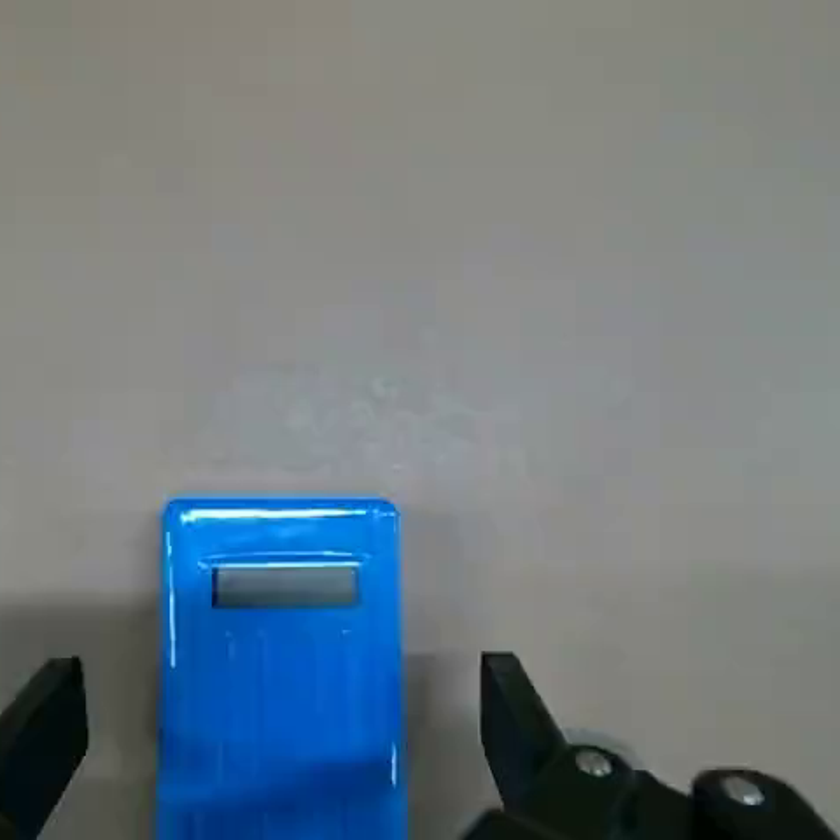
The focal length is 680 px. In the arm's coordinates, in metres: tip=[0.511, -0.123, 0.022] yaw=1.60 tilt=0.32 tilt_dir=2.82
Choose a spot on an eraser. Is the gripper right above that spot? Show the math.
Eraser: pixel (280, 657)
Going straight down, the gripper lands at: (288, 660)
Gap right in the image ≈ -0.003 m
Gap up in the image ≈ 0.003 m
Image right, in the arm's axes = (cos(yaw), sin(yaw)) = (cos(1.60), sin(1.60)) = (-0.029, 1.000)
Image up, in the arm's axes = (-sin(yaw), cos(yaw)) = (-1.000, -0.029)
Move = gap right × image right + gap up × image up = -0.003 × (-0.029, 1.000) + 0.003 × (-1.000, -0.029) = (-0.003, -0.003) m
New position = tip + move = (0.511, -0.123) + (-0.003, -0.003) = (0.508, -0.126) m
Distance to move = √((-0.003)² + (-0.003)²) = 0.004 m
Lined up (within 0.02 m)? 0.004 < 0.02, so yes
